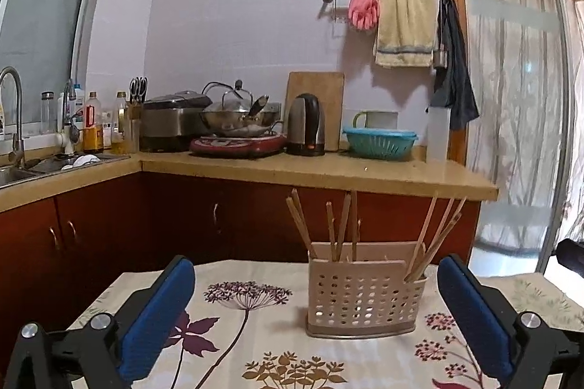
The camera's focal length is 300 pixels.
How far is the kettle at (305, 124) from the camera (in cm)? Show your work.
Physical span ~ 13.9 cm
Edge pixels: (287, 124), (324, 124)
Span in the image = 324 - 287 = 37 px
Distance = focal length * physical span / span in the image = 300 * 13.9 / 37 = 112.7 cm
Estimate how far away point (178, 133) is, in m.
1.062
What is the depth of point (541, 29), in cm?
118.2
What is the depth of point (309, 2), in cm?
122.2
